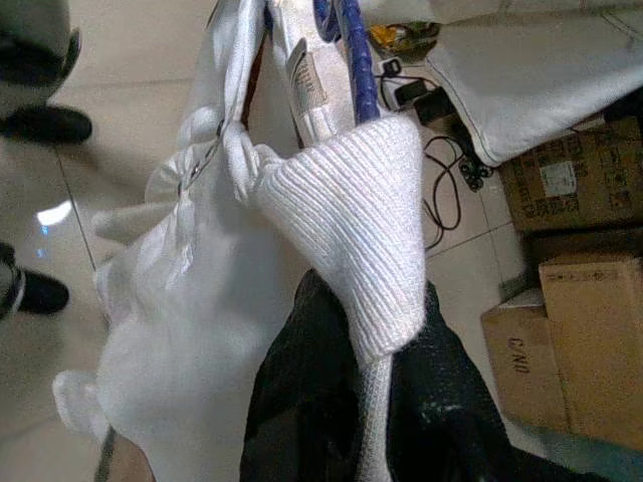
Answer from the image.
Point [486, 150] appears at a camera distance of sixty centimetres.
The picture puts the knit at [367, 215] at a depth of six centimetres.
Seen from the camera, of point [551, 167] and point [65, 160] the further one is point [551, 167].
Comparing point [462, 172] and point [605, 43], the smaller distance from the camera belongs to point [605, 43].
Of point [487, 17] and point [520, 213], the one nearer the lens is point [487, 17].
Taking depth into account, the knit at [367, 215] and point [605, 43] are fifty-seven centimetres apart.
